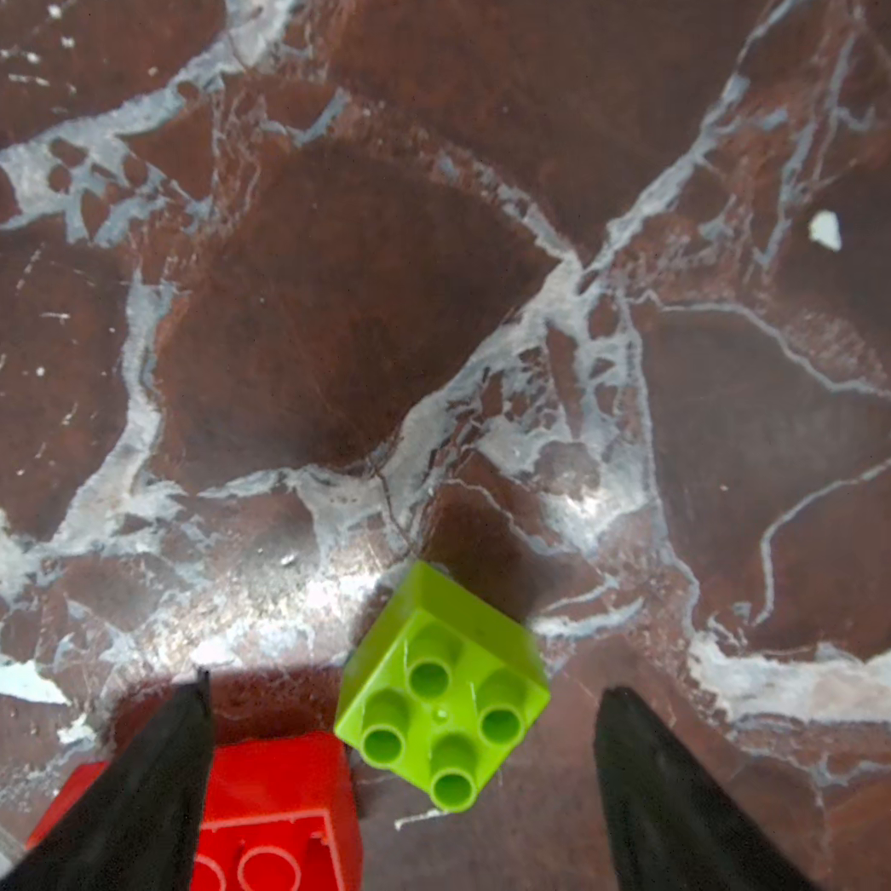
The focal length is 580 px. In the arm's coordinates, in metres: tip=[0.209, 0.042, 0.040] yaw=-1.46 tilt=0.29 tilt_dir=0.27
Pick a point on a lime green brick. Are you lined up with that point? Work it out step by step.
Lime green brick: at (443, 697)
Where the gripper would land: (404, 648)
Error right in the image ≈ 0.007 m
Error up in the image ≈ -0.007 m
Image right, in the arm's axes = (cos(yaw), sin(yaw)) = (cos(-1.46), sin(-1.46)) = (0.111, -0.994)
Image up, in the arm's axes = (-sin(yaw), cos(yaw)) = (0.994, 0.111)
Move = error right · image right + error up · image up = 0.007 · (0.111, -0.994) + (-0.007) · (0.994, 0.111) = (-0.006, -0.008) m
New position = tip + move = (0.209, 0.042) + (-0.006, -0.008) = (0.203, 0.034) m
Distance to move = √((-0.006)² + (-0.008)²) = 0.010 m
Lined up (within 0.02 m)? 0.010 < 0.02, so yes
